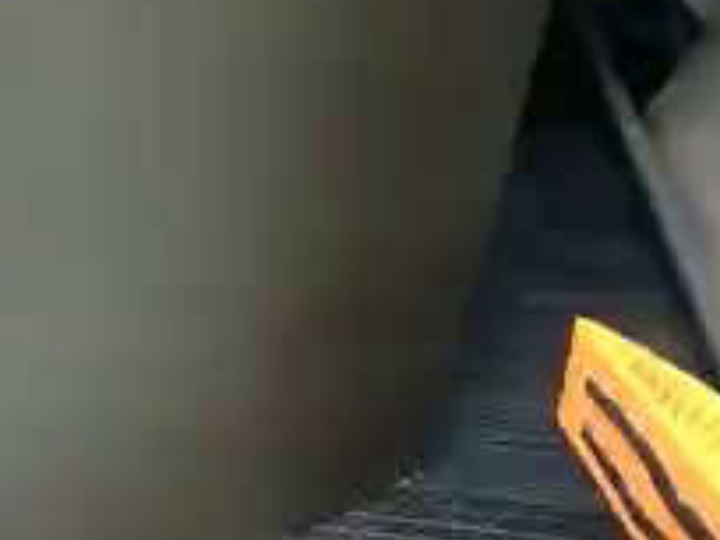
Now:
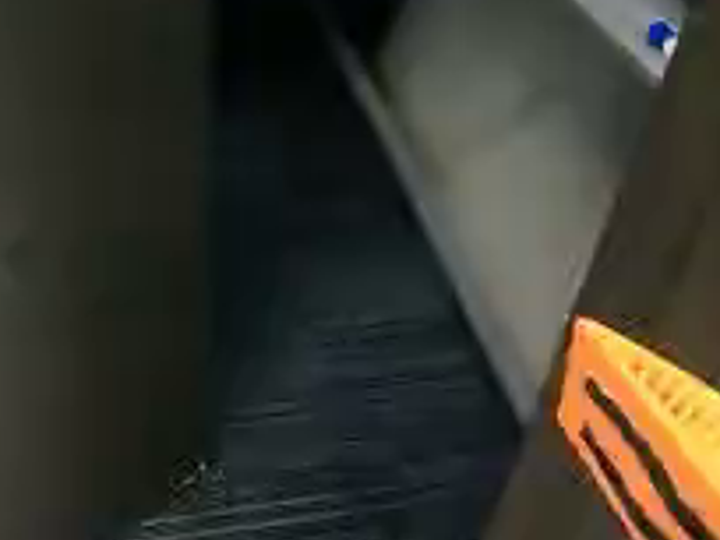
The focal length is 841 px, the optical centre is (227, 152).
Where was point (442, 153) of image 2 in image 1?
[716, 214]
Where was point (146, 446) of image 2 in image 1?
[375, 438]
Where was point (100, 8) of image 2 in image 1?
[449, 4]
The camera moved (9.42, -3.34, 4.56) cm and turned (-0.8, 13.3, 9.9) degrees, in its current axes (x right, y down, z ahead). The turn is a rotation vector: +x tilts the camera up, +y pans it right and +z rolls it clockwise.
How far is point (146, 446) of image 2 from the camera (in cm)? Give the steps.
Same point in image 1: (375, 438)
Lens distortion: small
Without the rotation = (375, 438) rotated by (0.8, -13.3, -9.9) degrees = (224, 407)
Parallax in x = 224 - 146 = 78 px
Pixels from centre = 224 - 227 = -3 px
Depth = (focal length · move right - pixels from centre · move ahead) / parallax = (841 · 9.42 - (-3) · 4.56) / 78 = (7922.22 - (-13.68)) / 78 = 7935.9 / 78 = 101.7 cm
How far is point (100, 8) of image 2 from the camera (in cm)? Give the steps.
Same point in image 1: (449, 4)
Lens distortion: small
Without the rotation = (449, 4) rotated by (0.8, -13.3, -9.9) degrees = (221, -22)
Parallax in x = 221 - 100 = 121 px
Pixels from centre = 221 - 227 = -6 px
Depth = (focal length · move right - pixels from centre · move ahead) / parallax = (841 · 9.42 - (-6) · 4.56) / 121 = (7922.22 - (-27.36)) / 121 = 7949.58 / 121 = 65.7 cm
